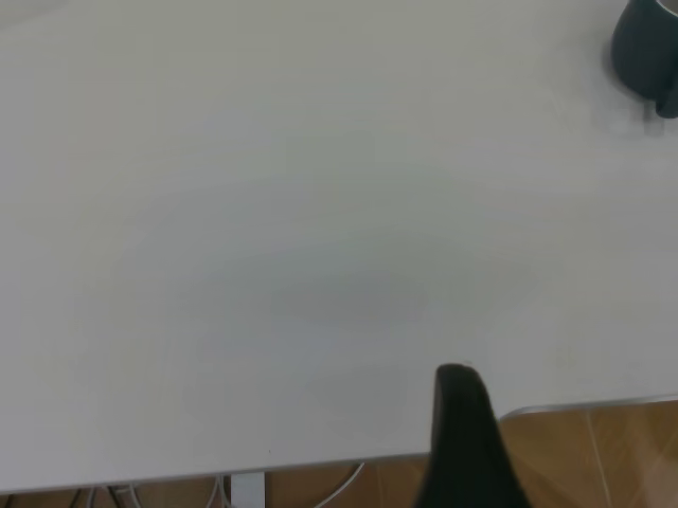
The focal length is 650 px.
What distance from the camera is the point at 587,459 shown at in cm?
134.2

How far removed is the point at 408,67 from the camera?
1.876 ft

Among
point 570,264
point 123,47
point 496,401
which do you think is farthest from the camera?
point 123,47

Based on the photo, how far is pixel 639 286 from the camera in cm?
47.5

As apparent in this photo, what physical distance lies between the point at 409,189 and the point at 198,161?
0.174 meters

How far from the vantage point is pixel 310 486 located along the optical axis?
1278 mm

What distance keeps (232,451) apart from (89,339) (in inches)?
5.29

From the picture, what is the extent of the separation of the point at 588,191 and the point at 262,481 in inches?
39.54

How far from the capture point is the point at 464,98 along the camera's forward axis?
21.84 inches

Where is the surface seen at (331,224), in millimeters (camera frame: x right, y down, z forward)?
(-12, -29, 504)

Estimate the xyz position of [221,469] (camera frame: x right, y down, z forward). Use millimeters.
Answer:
(-81, 136, 426)

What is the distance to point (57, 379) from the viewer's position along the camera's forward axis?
0.456 m

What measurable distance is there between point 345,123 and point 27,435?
335 mm

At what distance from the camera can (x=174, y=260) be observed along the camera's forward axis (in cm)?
49.4

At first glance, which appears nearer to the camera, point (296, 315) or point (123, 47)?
point (296, 315)

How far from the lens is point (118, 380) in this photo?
45.5cm

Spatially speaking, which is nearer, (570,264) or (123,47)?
(570,264)

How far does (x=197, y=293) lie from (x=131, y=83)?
0.709 feet

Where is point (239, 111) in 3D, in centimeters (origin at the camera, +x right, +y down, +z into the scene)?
(-9.1, -12.8, 55.5)

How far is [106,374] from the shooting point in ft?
1.498

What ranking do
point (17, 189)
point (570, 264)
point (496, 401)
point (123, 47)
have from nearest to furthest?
point (496, 401), point (570, 264), point (17, 189), point (123, 47)

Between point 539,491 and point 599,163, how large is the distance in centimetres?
97.8
